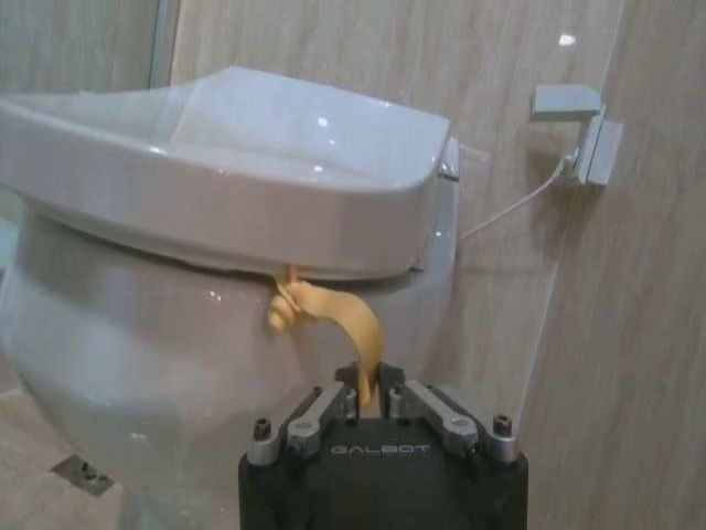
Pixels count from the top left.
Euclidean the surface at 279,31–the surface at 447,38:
0.367 m.
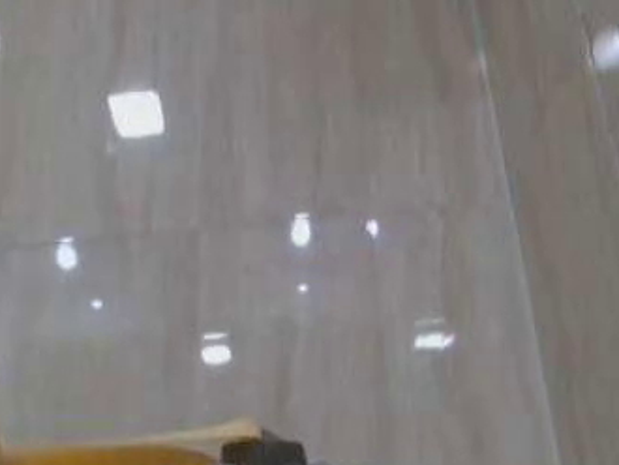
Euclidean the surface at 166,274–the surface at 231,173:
0.137 m.
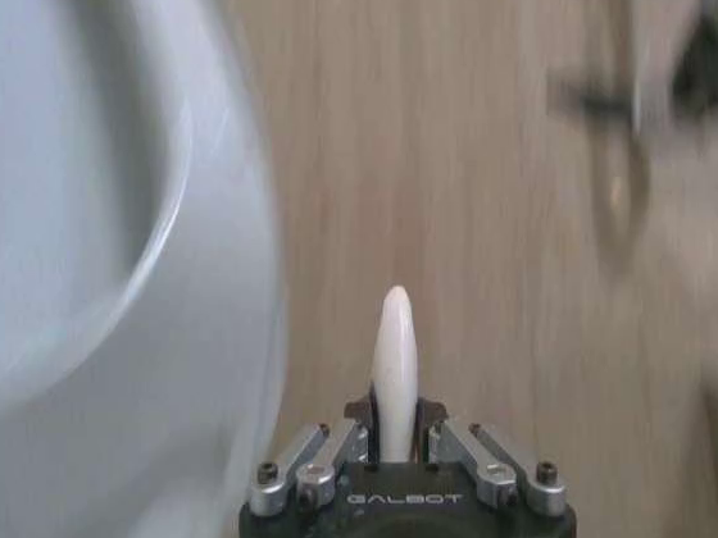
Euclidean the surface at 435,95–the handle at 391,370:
0.435 m.
